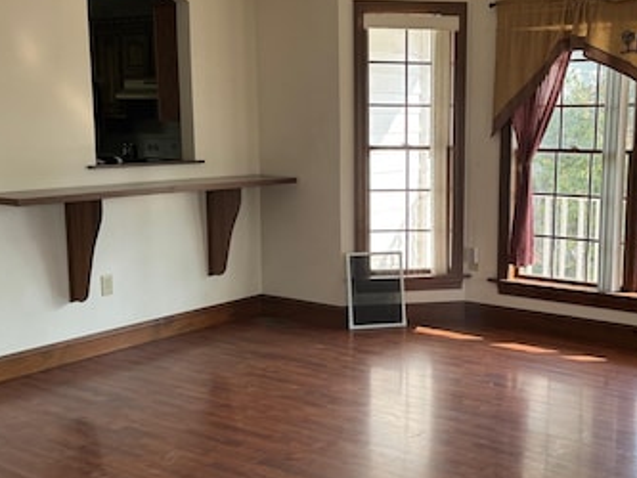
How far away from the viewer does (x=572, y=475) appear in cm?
339

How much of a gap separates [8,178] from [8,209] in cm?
17

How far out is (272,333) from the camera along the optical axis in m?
5.94

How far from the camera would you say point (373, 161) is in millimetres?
5921

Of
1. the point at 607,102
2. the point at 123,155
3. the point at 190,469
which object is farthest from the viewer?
the point at 123,155

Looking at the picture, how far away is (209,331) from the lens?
605 centimetres

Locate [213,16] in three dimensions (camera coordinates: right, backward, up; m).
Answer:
(-0.72, -5.97, 1.56)

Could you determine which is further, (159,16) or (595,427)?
(159,16)

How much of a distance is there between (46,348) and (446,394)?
8.02 feet

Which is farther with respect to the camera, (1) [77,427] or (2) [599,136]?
(2) [599,136]

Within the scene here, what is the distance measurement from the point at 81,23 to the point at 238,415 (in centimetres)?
261

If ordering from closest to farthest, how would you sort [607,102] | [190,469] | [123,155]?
[190,469], [607,102], [123,155]

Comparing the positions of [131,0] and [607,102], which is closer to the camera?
[607,102]

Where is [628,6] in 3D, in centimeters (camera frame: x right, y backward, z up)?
(195, -506, 147)

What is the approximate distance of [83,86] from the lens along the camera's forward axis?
208 inches

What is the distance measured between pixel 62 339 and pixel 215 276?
126cm

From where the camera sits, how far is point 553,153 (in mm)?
5629

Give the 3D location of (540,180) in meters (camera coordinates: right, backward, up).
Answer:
(1.57, -5.73, 0.41)

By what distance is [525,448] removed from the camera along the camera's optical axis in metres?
3.69

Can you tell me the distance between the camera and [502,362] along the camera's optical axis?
5.04m

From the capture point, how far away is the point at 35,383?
4.95 metres

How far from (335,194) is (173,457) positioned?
2611 mm

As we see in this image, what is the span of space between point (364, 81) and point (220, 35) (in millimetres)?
1087
